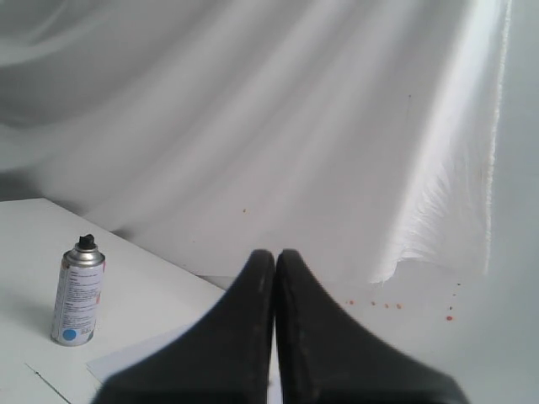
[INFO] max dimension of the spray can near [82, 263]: 0.169 m
